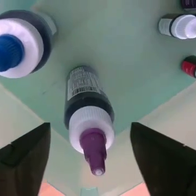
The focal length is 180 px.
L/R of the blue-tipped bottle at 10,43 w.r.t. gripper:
Left.
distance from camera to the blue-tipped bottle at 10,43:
3 in.
